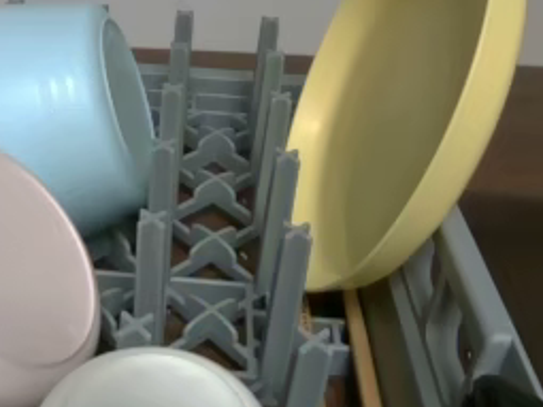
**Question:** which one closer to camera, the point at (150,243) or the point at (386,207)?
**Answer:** The point at (150,243).

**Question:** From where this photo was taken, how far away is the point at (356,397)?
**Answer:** 30.5 cm.

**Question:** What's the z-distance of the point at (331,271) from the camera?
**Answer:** 31.3 cm.

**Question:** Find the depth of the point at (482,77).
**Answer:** 22.7 cm.

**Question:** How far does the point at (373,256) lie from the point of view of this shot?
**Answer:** 25.1 cm.

